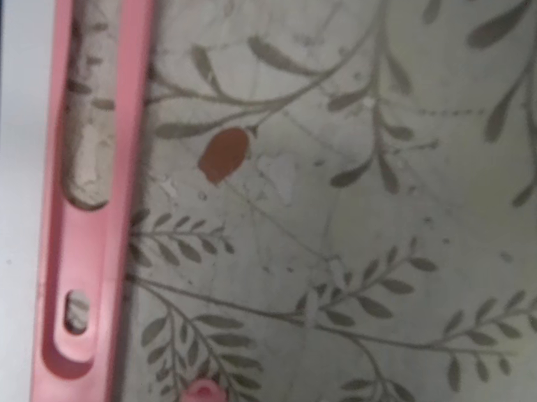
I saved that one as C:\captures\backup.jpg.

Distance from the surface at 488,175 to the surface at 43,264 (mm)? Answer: 86
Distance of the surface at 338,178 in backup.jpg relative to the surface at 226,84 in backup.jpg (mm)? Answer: 27
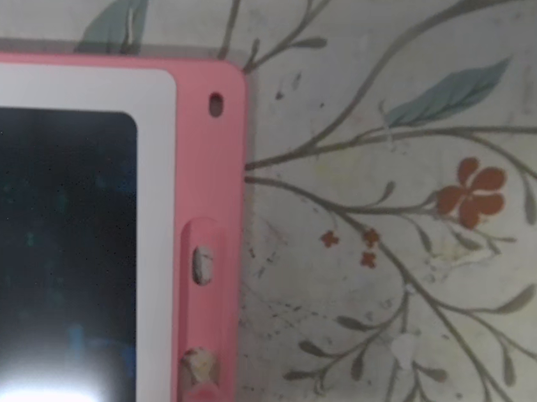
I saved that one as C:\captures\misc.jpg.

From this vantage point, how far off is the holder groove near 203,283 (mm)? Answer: 100
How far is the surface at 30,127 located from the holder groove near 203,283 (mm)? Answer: 51
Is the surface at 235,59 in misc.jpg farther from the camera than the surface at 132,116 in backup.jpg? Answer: Yes
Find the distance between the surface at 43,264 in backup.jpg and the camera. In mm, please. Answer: 76
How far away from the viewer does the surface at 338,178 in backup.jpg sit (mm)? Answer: 85
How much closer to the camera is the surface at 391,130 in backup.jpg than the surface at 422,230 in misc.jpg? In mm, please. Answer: 24
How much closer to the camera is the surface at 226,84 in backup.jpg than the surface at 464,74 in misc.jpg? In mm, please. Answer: 28
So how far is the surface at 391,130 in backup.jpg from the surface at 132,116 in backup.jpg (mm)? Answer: 48
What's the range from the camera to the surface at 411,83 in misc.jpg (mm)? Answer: 105
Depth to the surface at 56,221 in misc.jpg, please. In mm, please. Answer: 92
